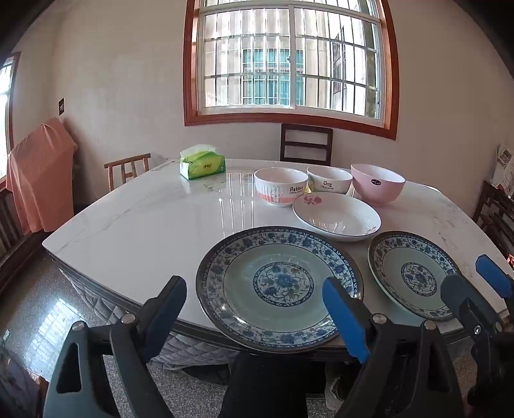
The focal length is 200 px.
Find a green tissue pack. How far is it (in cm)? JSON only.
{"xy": [199, 160], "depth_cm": 58.2}
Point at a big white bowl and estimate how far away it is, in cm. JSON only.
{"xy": [338, 216], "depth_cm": 38.3}
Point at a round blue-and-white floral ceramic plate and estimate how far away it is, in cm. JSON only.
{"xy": [259, 282], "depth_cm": 23.5}
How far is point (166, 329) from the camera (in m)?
0.077
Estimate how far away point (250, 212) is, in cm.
39.6
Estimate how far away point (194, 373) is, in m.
0.604
